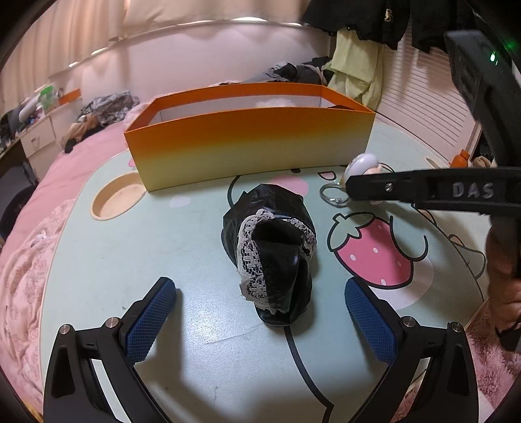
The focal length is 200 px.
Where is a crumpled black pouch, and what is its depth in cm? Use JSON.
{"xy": [276, 257], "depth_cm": 7.8}
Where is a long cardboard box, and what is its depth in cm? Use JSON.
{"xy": [247, 146], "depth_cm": 16.3}
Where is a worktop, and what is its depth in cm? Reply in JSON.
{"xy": [97, 254], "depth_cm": 12.8}
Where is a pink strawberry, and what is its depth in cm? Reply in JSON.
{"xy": [374, 254], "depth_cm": 12.8}
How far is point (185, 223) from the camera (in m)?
0.15
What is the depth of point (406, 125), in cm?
69.9
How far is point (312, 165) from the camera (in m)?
0.20
